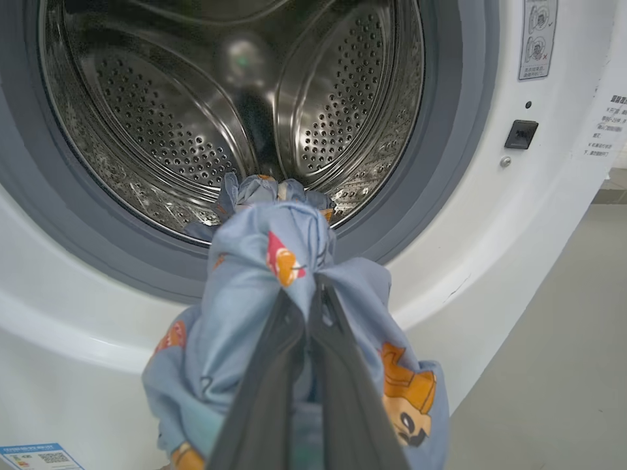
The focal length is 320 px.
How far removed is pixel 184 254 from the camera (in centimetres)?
28.0

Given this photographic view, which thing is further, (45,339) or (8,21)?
(45,339)

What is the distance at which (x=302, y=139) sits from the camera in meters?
0.523

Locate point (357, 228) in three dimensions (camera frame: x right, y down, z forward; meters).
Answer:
(0.040, -0.005, 0.293)

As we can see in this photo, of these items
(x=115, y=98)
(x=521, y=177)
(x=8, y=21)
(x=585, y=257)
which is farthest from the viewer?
(x=585, y=257)

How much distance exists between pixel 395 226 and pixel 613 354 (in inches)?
27.72

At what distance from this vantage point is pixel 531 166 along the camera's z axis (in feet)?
0.809

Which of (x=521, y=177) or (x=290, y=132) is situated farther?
(x=290, y=132)

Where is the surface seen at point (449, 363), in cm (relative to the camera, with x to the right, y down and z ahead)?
(16.2, 15.5, 38.3)

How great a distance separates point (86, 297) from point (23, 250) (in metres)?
0.052

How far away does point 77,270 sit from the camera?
0.726ft

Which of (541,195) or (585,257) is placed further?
(585,257)

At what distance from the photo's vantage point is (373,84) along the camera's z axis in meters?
0.479

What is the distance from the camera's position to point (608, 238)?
103.1 centimetres

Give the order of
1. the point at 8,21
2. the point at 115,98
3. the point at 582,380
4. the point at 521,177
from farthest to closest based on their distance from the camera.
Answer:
the point at 582,380, the point at 115,98, the point at 521,177, the point at 8,21

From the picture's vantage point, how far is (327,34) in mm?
440

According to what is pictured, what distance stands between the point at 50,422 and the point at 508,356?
69.5 centimetres

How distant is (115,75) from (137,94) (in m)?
0.033

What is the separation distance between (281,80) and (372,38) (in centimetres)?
14.3

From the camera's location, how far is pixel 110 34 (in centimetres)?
37.8

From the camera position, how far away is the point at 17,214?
190mm

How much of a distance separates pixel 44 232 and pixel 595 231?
1.423 m

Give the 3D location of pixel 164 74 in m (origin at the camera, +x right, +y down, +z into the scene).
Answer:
(-0.201, -0.217, 0.423)
